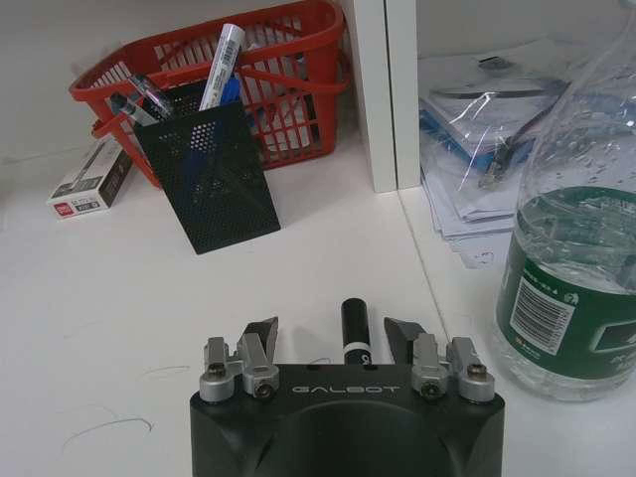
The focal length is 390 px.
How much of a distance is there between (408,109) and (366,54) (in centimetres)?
5.1

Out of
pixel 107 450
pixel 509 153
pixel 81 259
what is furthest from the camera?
pixel 81 259

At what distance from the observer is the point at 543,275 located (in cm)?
14.3

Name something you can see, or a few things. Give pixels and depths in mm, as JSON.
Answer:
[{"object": "black marker", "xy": [355, 333], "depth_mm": 204}, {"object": "table", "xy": [150, 339], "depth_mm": 254}]

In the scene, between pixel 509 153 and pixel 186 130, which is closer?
pixel 186 130

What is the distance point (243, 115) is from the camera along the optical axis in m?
0.25

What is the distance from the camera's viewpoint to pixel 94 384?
236 mm

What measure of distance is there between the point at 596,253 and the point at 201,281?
0.783 ft

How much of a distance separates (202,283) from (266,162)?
15.4cm

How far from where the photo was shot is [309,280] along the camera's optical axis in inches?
10.48

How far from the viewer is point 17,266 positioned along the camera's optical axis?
0.35 m

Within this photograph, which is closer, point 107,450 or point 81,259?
point 107,450

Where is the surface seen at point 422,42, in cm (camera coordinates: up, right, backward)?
(24.2, 13.3, -46.8)

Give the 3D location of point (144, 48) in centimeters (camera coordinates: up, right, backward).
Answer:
(22.2, -19.3, -44.1)

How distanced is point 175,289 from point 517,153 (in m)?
0.27

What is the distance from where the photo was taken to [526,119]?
0.962ft

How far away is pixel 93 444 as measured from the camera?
0.21m

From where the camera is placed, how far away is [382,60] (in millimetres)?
258
